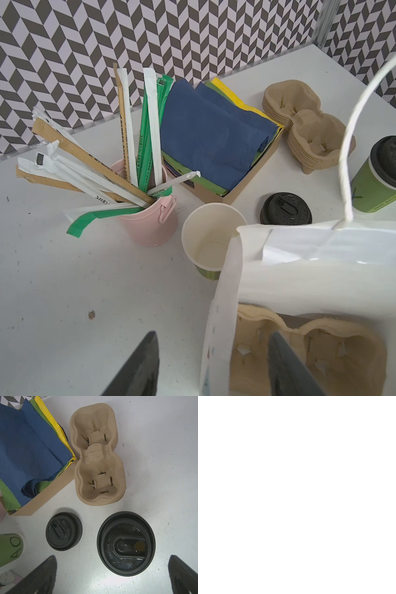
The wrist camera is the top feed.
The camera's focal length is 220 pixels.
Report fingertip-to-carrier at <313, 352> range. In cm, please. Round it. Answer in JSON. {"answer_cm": 27}
